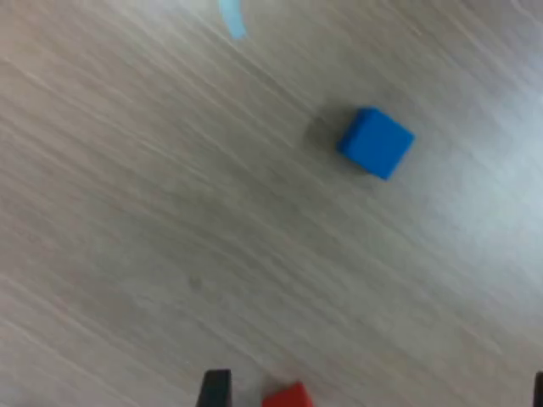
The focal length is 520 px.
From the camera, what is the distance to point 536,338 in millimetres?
299

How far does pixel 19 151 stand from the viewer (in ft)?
0.853

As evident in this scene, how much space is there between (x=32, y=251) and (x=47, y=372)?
2.68 inches

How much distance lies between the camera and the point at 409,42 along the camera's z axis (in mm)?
263

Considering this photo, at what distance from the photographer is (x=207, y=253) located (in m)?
0.277

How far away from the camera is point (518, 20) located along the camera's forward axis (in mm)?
265

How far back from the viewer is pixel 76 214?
26.8cm

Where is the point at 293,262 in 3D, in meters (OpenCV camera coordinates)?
(0.013, 0.031, 0.281)

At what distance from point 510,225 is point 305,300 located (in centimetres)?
11.9

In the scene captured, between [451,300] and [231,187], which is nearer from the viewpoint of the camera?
[231,187]

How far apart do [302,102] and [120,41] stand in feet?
0.306

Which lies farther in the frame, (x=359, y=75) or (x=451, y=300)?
(x=451, y=300)

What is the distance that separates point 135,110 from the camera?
0.260m

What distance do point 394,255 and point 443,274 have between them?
30mm

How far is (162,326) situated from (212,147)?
10.2 centimetres

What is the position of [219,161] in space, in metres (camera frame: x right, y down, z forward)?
(-0.027, -0.023, 0.268)

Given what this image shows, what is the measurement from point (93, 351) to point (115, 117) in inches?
4.98

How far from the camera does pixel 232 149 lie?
10.51 inches

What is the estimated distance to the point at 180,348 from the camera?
0.286m

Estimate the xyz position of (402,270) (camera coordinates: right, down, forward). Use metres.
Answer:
(0.073, 0.036, 0.286)

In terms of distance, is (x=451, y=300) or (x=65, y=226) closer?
(x=65, y=226)
